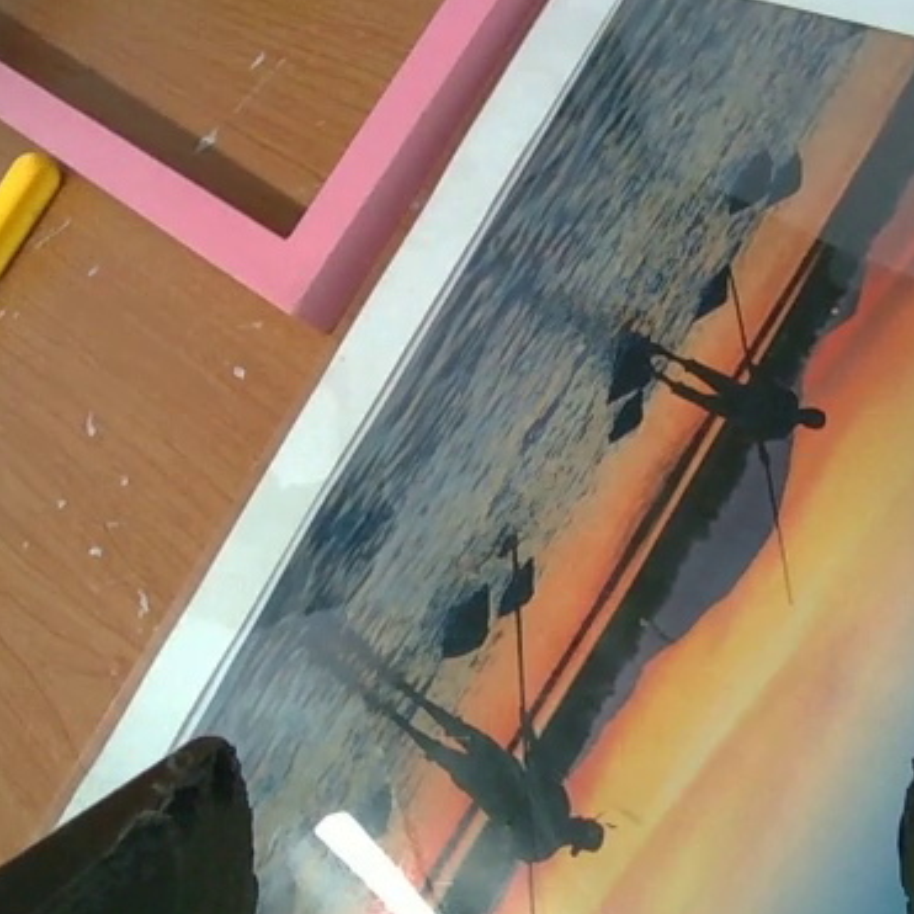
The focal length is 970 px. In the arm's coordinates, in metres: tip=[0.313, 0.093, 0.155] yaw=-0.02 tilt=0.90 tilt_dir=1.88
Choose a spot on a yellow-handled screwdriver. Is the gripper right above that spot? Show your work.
Yellow-handled screwdriver: pixel (28, 188)
Spot straight below the gripper: (819, 789)
Error right in the image ≈ -0.306 m
Error up in the image ≈ 0.242 m
Image right, in the arm's axes = (cos(yaw), sin(yaw)) = (cos(-0.02), sin(-0.02)) = (1.000, -0.020)
Image up, in the arm's axes = (-sin(yaw), cos(yaw)) = (0.020, 1.000)
Move = error right × image right + error up × image up = -0.306 × (1.000, -0.020) + 0.242 × (0.020, 1.000) = (-0.301, 0.248) m
Goal = tip + move = (0.313, 0.093) + (-0.301, 0.248) = (0.012, 0.341) m
Length of the move = √((-0.301)² + 0.248²) = 0.390 m
Lined up (within 0.02 m)? 0.390 ≥ 0.02, so no
